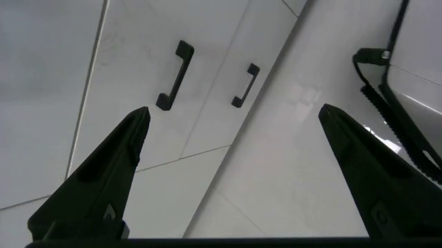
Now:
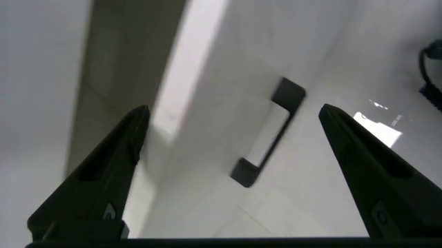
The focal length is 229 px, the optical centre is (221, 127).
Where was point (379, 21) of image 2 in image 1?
[340, 34]
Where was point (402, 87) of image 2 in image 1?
[358, 89]
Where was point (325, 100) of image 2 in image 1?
[297, 99]
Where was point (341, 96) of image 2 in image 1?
[310, 96]
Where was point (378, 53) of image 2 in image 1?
[339, 60]
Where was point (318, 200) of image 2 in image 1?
[290, 188]
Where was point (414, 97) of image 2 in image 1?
[366, 98]
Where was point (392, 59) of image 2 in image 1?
[350, 66]
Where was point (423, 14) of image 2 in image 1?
[371, 30]
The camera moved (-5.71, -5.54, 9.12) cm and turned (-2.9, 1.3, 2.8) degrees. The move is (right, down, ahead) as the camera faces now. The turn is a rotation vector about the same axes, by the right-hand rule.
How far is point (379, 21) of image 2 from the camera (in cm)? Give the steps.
Match in image 1: (340, 34)
Lens distortion: small
With the camera's turn undone = (340, 34) rotated by (2.9, -1.3, -2.8) degrees = (331, 16)
Parallax in x = 331 - 379 = -48 px
Pixels from centre = 331 - 221 = 110 px
Depth = (focal length * move right - pixels from centre * move ahead) / parallax = (229 * (-5.71) - 110 * 9.12) / (-48) = (-1307.59 - 1003.2) / (-48) = -2310.79 / (-48) = 48.1 cm
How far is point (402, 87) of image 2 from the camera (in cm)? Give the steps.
Match in image 1: (358, 89)
Lens distortion: small
With the camera's turn undone = (358, 89) rotated by (2.9, -1.3, -2.8) degrees = (350, 71)
Parallax in x = 350 - 402 = -52 px
Pixels from centre = 350 - 221 = 129 px
Depth = (focal length * move right - pixels from centre * move ahead) / parallax = (229 * (-5.71) - 129 * 9.12) / (-52) = (-1307.59 - 1176.48) / (-52) = -2484.07 / (-52) = 47.8 cm
